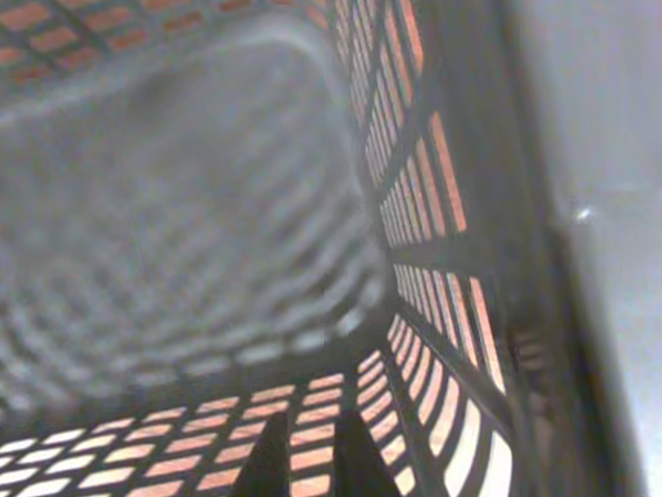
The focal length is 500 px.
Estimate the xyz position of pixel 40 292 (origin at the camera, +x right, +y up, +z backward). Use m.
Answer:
(-0.203, -0.031, -0.339)

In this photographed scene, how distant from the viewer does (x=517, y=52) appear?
0.064 metres

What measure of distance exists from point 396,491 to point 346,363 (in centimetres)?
25.2

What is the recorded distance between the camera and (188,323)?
326 mm

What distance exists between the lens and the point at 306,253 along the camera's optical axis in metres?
0.316

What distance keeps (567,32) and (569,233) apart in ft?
0.080

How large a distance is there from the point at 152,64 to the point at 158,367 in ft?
0.663

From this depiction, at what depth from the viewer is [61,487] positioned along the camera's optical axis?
23.8 centimetres

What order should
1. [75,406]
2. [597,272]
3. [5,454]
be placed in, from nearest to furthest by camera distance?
1. [597,272]
2. [5,454]
3. [75,406]

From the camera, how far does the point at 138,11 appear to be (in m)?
0.281

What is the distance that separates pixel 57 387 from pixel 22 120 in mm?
188

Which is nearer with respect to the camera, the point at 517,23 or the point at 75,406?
the point at 517,23

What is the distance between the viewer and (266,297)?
0.320 meters

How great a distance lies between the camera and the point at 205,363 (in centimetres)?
32.5

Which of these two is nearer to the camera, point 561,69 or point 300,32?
point 561,69

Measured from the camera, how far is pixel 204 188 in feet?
1.063

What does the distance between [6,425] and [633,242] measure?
408 mm

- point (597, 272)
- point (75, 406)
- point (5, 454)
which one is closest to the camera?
point (597, 272)

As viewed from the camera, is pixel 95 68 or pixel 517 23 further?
pixel 95 68

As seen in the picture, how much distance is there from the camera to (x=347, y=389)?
0.268 meters

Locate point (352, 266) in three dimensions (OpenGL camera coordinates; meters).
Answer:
(0.013, -0.012, -0.313)

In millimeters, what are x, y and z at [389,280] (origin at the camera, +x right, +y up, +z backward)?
(36, -20, -306)

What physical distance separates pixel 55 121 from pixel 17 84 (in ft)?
0.102
